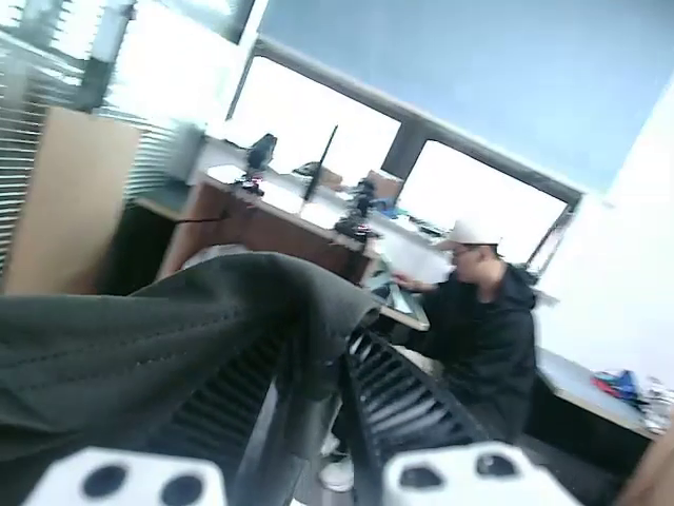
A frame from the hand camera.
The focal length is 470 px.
The actual distance between pixel (363,146) and pixel (156,76) is close to 4 feet.
The depth of pixel (156,76) is 6 feet.
Pixel (539,115) is farther from the camera than pixel (199,419) by 7 feet.
The 3D distance between pixel (539,115) and pixel (340,181) comes to 3 feet.
Pixel (177,159) is at a depth of 7 feet.
Pixel (363,146) is more remote from the camera than pixel (20,248) by 4 feet.
